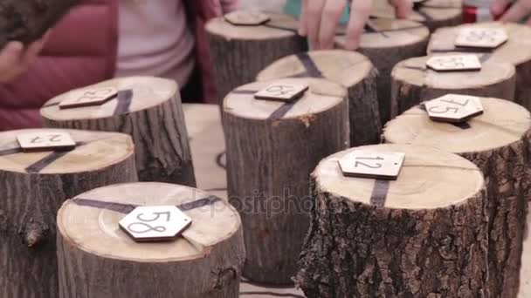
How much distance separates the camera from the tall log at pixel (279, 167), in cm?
128.8 centimeters.
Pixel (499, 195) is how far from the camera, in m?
1.191 meters.
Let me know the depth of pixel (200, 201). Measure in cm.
109.9 centimeters.
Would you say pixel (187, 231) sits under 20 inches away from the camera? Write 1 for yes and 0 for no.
0
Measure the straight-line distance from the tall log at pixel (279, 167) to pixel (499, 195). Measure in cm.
22.8 centimeters.
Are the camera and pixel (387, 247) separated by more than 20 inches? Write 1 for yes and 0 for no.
1
